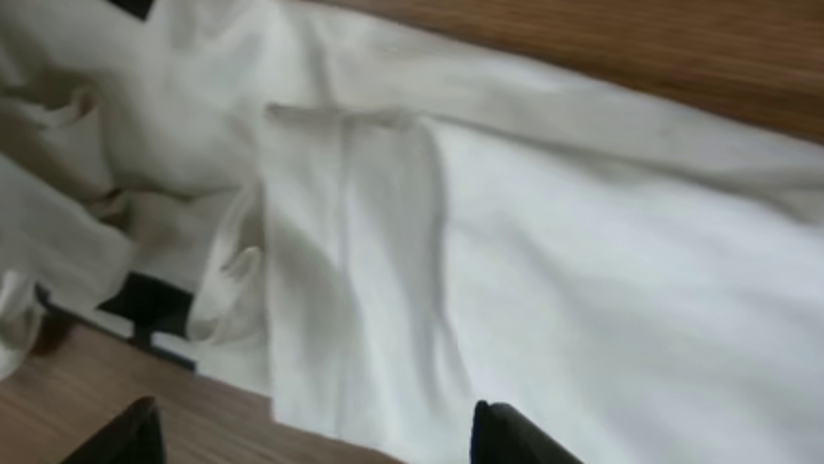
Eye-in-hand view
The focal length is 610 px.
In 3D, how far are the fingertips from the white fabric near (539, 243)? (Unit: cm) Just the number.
10.8

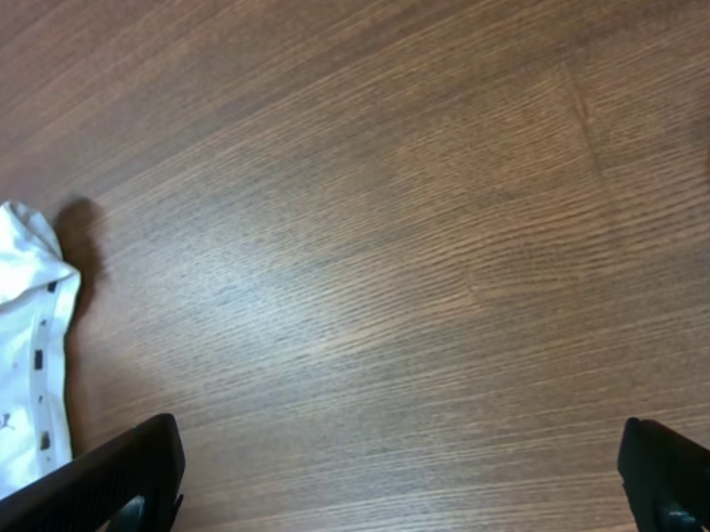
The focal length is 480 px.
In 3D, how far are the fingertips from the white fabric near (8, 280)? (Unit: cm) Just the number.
36.8

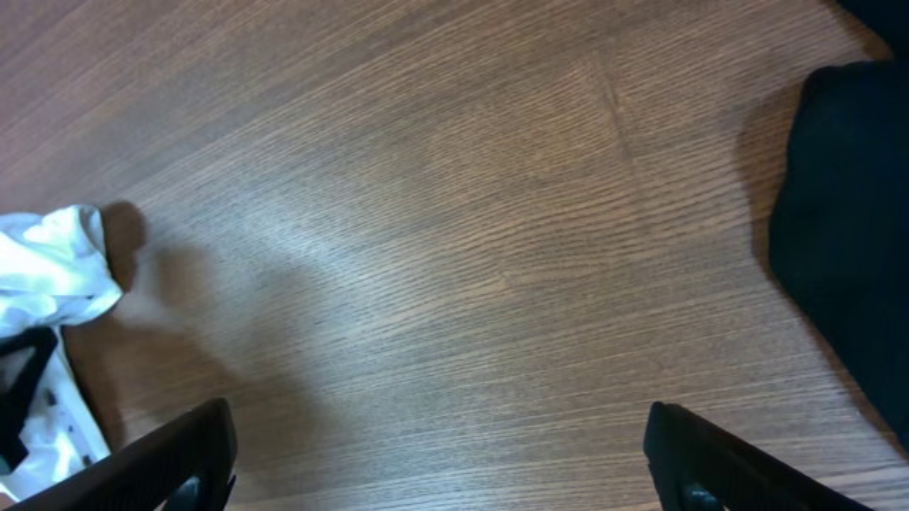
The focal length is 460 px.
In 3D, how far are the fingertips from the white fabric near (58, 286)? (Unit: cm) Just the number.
34.4

